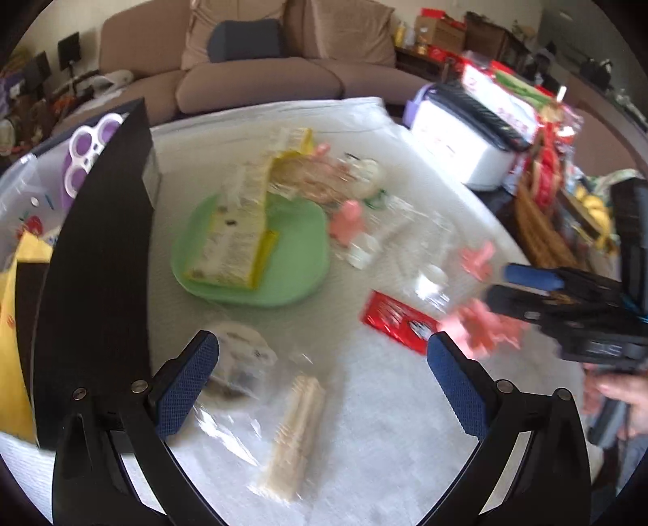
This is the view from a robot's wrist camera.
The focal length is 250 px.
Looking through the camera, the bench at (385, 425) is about 145mm away.
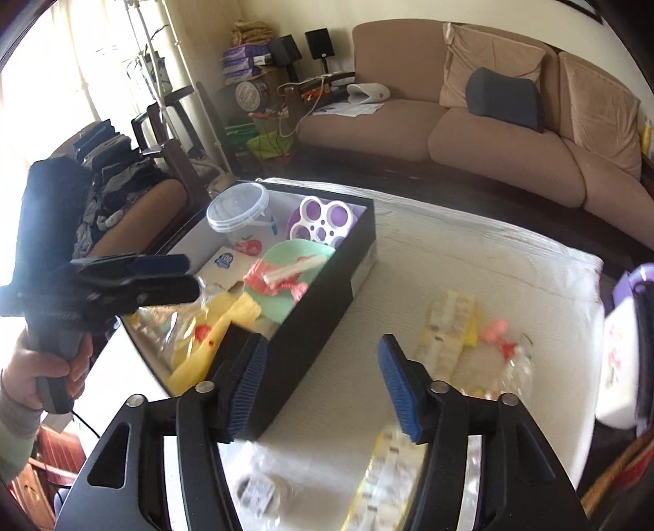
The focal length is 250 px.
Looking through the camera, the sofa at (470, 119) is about 744mm away.
